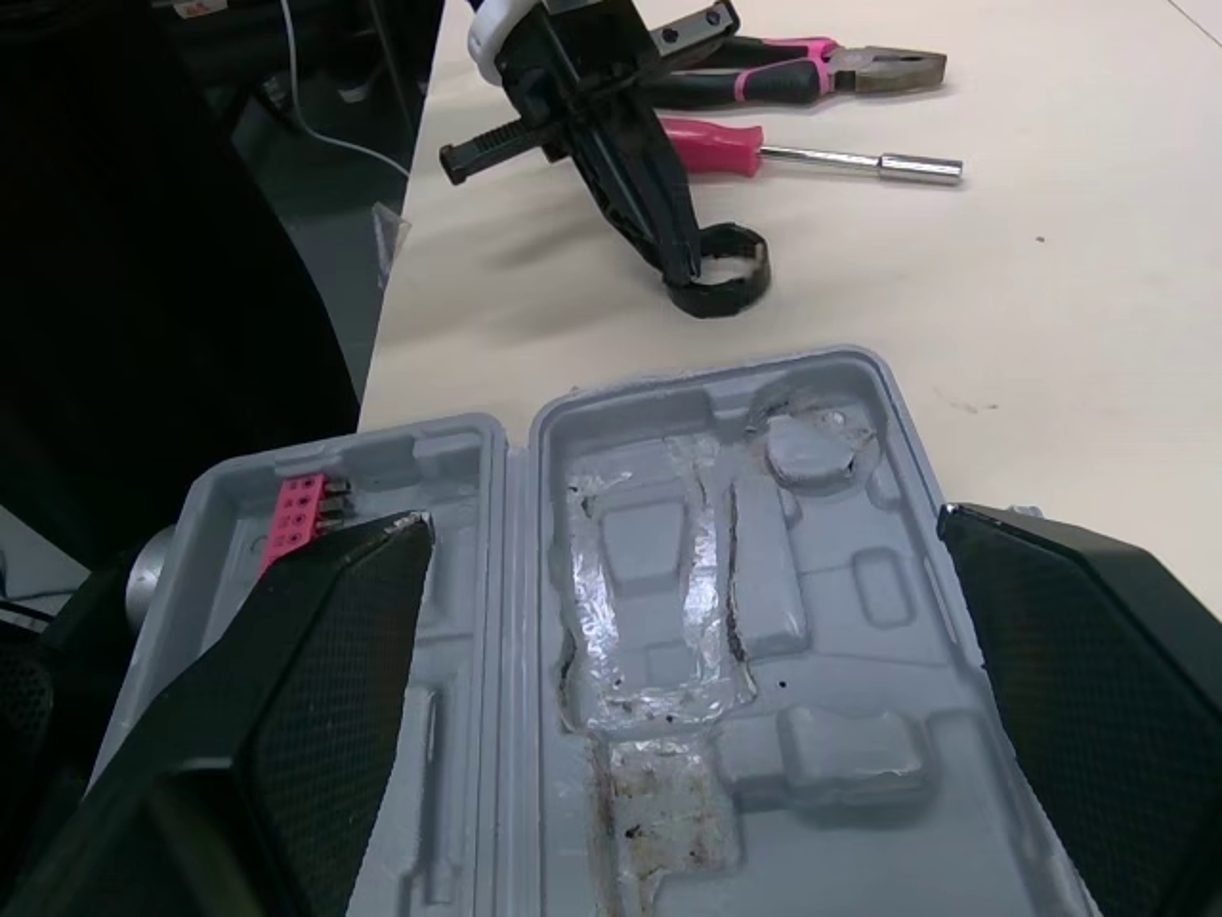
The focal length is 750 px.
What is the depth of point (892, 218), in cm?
31.8
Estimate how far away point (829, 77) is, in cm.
36.9
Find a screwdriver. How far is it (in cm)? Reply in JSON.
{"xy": [716, 140], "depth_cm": 34.1}
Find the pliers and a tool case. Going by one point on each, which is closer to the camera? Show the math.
Pliers: pixel (783, 63), depth ≈ 37.7 cm
Tool case: pixel (726, 554), depth ≈ 22.7 cm
Comparison: 22.7 < 37.7
Answer: tool case
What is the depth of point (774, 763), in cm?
18.1
